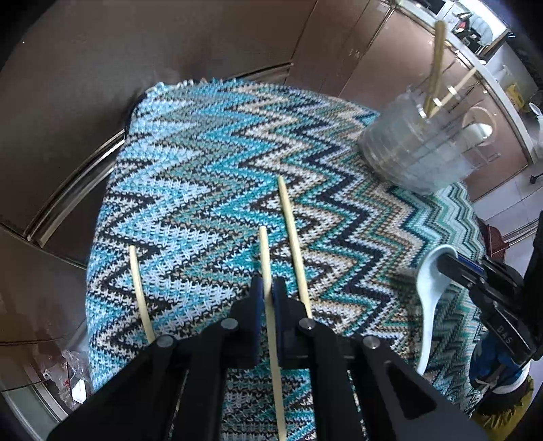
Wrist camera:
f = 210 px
Prompt: For pixel x=132, y=236 and pixel x=132, y=148, which is farther from the camera? Format: JSON
Response: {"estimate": "pixel x=132, y=148"}

Prompt: Need depth of pixel x=330, y=272 from the camera. I need it in centimeters. Format: JSON
Response: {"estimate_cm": 15.3}

Prompt: Estimate how far from the lens pixel x=182, y=160 is. I need it in centimeters. Format: JSON
Response: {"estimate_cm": 15.6}

Prompt: What distance separates pixel x=409, y=139 from the camera? I need it in centimeters. Format: JSON
Response: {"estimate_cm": 14.9}

Prompt: Say how far pixel x=132, y=236 is from pixel x=132, y=148. I need it in centimeters. Format: JSON
Response: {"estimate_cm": 8.6}

Prompt: Camera distance of pixel x=329, y=227? I need it in centimeters. Format: JSON
Response: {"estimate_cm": 16.6}

Prompt: What's the range from the camera to pixel x=257, y=154? I need it in centimeters. Format: JSON
Response: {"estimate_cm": 17.4}

